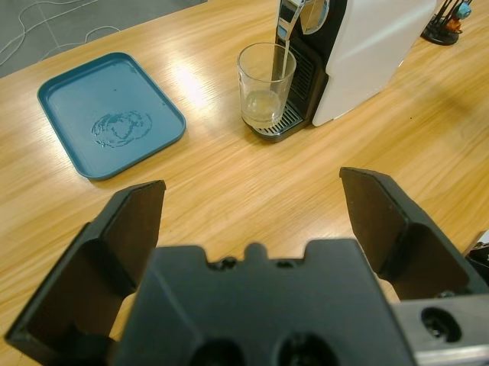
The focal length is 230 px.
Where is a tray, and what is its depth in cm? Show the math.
Position in the image: (108, 114)
Edges: (59, 139), (157, 86)
Apparent span = sqrt((157 - 59)**2 + (139 - 86)**2) = 111 px
Physical span ~ 17.3 cm
Distance = focal length * physical span / apparent span = 230 * 17.3 / 111 = 35.8 cm
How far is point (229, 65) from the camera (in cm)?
43.1
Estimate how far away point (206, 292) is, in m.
0.048
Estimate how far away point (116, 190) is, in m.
0.318
